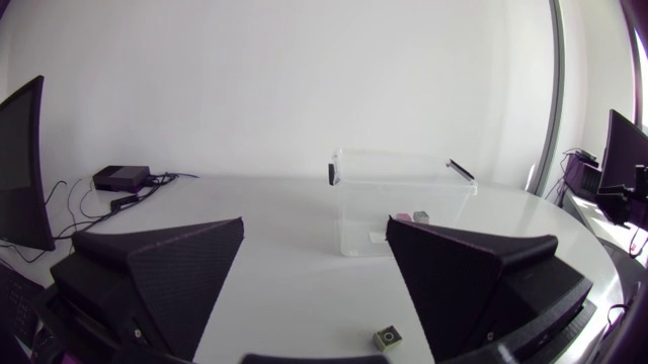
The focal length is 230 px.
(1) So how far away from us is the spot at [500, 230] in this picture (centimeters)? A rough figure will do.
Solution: I'd say 49 centimeters.
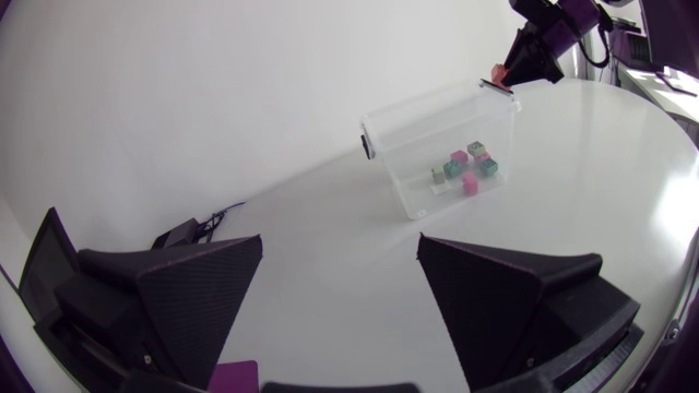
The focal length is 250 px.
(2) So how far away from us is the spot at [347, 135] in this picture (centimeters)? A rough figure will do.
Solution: I'd say 78 centimeters.
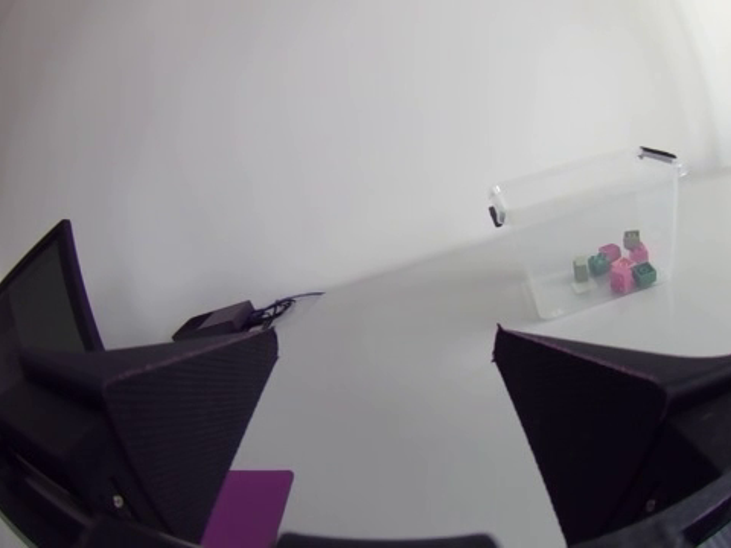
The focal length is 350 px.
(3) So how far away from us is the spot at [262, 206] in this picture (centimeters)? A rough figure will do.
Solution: I'd say 85 centimeters.
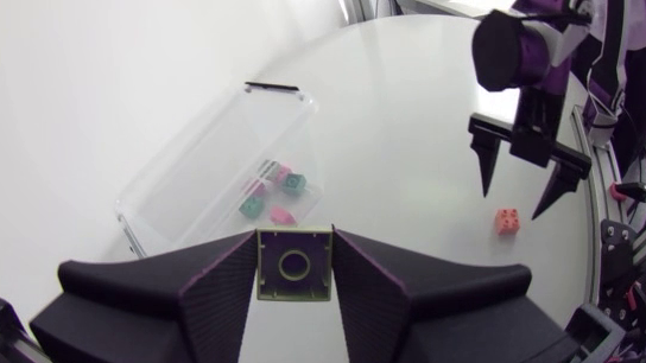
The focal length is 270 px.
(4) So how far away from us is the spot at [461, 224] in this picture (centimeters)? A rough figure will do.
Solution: I'd say 35 centimeters.
